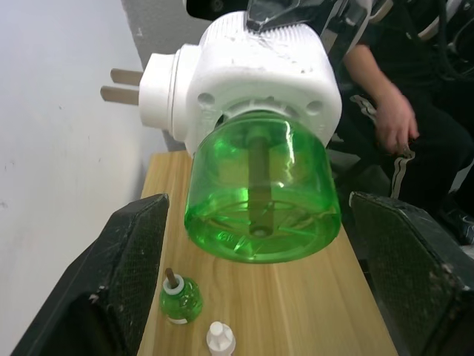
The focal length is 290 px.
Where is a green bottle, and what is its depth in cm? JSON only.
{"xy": [262, 205], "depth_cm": 8.6}
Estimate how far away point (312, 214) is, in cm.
9.0
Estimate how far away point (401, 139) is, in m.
0.81
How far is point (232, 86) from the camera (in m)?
0.10
